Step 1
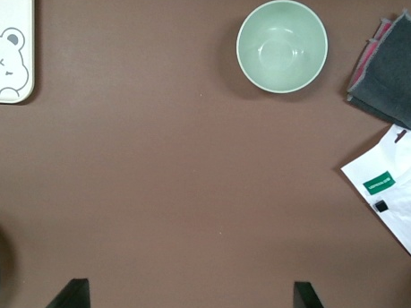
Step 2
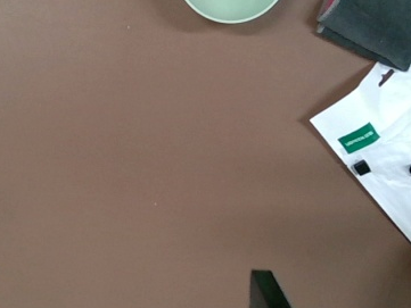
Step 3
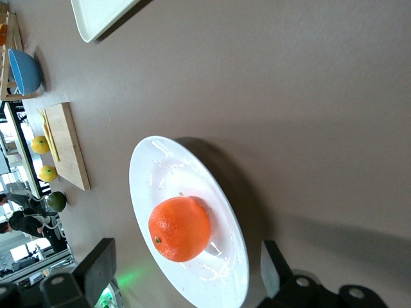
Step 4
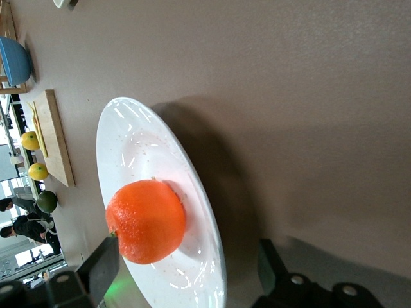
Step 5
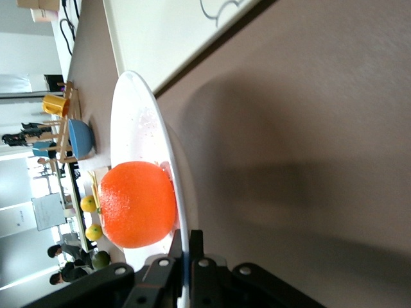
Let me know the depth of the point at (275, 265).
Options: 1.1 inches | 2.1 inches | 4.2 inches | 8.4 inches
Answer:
8.4 inches
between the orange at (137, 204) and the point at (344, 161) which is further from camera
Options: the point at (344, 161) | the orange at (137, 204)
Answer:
the orange at (137, 204)
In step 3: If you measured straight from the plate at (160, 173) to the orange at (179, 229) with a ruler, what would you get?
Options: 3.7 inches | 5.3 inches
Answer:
3.7 inches
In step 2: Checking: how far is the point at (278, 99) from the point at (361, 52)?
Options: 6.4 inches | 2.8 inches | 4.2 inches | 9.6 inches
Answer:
4.2 inches
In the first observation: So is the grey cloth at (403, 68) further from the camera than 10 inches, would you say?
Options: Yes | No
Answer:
Yes
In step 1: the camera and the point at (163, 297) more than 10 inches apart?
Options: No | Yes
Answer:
Yes
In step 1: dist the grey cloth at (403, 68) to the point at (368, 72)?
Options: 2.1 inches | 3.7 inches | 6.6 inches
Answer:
2.1 inches
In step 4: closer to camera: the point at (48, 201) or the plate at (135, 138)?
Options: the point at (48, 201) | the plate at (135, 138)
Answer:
the plate at (135, 138)
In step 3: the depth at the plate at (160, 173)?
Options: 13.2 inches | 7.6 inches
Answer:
13.2 inches
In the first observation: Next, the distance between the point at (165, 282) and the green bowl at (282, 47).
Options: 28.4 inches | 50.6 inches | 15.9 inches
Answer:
15.9 inches
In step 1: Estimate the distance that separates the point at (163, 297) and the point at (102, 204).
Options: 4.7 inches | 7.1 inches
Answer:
7.1 inches
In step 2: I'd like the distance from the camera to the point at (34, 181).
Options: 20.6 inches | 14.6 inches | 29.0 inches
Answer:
20.6 inches
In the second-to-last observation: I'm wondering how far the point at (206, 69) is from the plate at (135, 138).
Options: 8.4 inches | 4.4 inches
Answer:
4.4 inches
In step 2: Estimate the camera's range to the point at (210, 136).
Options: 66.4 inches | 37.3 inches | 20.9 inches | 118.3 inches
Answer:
20.9 inches
